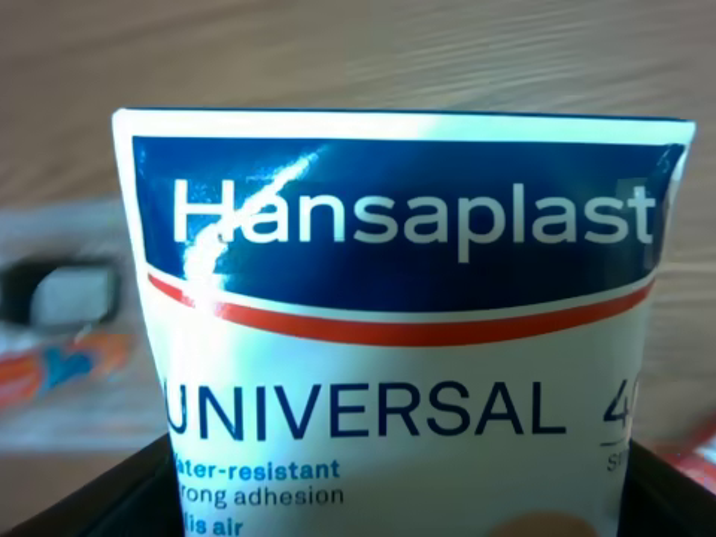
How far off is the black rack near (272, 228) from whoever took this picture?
not found

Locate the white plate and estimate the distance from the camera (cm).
not in this picture

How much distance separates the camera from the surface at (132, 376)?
about 38.0 cm

